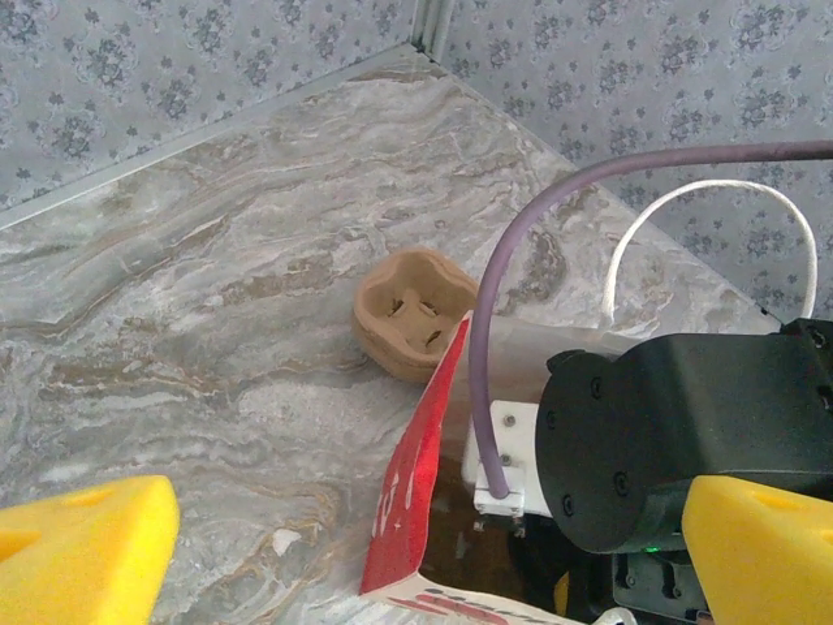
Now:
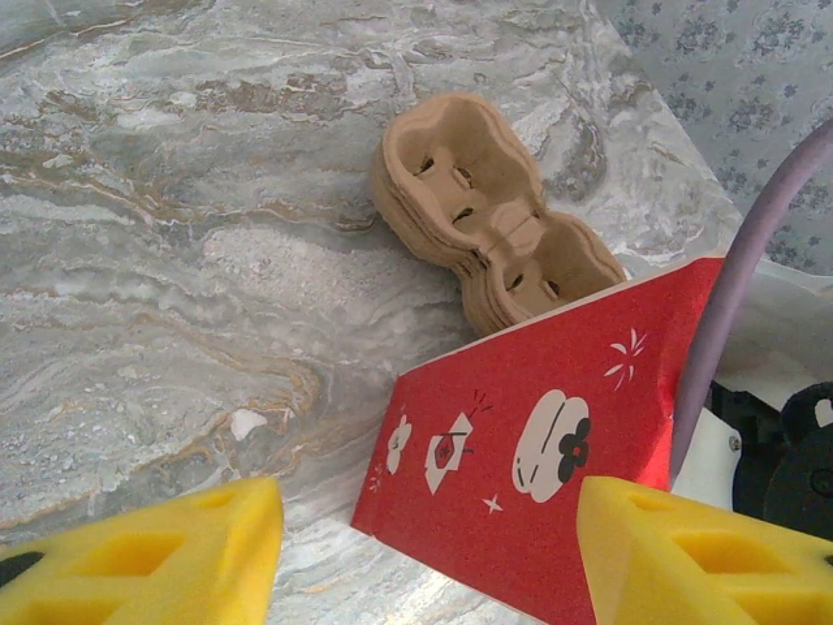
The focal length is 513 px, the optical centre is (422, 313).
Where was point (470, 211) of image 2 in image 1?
[438, 333]
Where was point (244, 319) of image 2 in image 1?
[274, 456]
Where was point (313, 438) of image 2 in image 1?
[340, 544]
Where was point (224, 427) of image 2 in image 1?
[267, 546]
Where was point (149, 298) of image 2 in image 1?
[201, 453]
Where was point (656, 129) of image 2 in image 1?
[607, 222]
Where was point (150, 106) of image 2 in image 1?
[191, 311]
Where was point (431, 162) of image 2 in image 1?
[401, 302]
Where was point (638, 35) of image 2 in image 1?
[578, 149]
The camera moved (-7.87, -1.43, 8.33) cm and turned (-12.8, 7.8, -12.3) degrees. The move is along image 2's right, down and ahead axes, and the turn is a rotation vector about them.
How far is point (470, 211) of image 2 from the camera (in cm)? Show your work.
Match in image 1: (438, 333)
Lens distortion: small
Corrected for the turn = (438, 333) rotated by (12.8, -7.8, 12.3) degrees = (376, 213)
Shift in x = 376 - 470 = -94 px
Pixels from centre = 376 - 422 = -46 px
Depth = (focal length · move right - pixels from centre · move ahead) / shift = (513 · (-7.87) - (-46) · 8.33) / (-94) = (-4037.31 - (-383.18)) / (-94) = -3654.13 / (-94) = 38.9 cm
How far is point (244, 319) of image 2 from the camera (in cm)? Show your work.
Match in image 1: (274, 456)
Lens distortion: small
Corrected for the turn = (274, 456) rotated by (12.8, -7.8, 12.3) degrees = (185, 300)
Shift in x = 185 - 244 = -59 px
Pixels from centre = 185 - 422 = -237 px
Depth = (focal length · move right - pixels from centre · move ahead) / shift = (513 · (-7.87) - (-237) · 8.33) / (-59) = (-4037.31 - (-1974.21)) / (-59) = -2063.1 / (-59) = 35.0 cm
